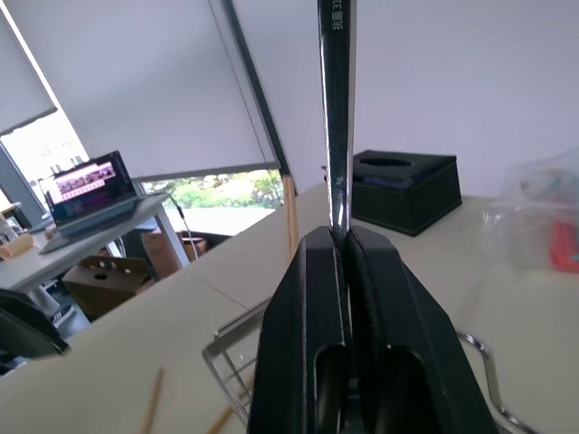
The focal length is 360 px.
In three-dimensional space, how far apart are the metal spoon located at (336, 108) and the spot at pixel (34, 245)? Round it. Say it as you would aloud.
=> one hundred forty-four centimetres
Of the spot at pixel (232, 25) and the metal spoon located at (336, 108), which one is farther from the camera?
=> the spot at pixel (232, 25)
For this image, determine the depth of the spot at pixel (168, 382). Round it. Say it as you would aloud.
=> forty-one centimetres
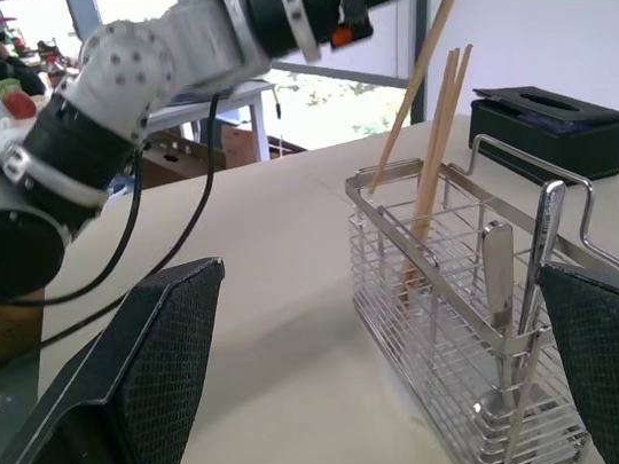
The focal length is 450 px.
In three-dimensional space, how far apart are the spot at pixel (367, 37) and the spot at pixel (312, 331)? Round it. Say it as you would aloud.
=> twenty-five centimetres
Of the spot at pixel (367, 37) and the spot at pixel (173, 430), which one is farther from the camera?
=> the spot at pixel (367, 37)
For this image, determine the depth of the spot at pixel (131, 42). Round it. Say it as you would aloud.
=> twenty-six centimetres
